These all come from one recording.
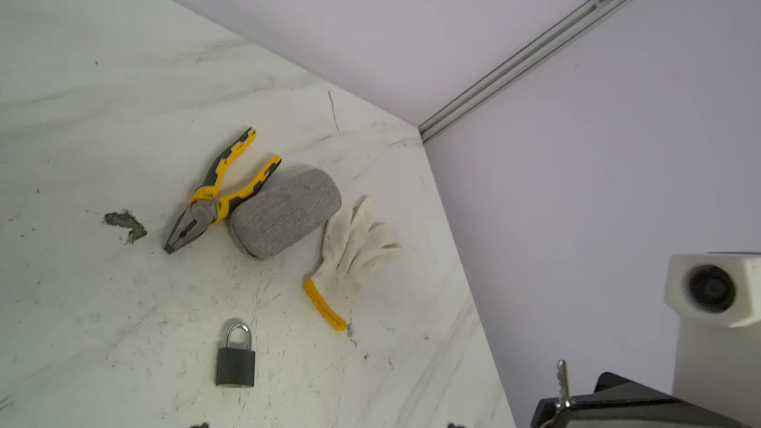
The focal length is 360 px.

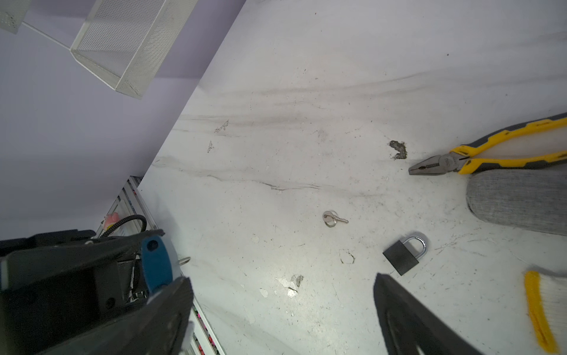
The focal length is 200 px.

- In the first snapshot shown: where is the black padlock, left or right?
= left
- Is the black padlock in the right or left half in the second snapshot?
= right
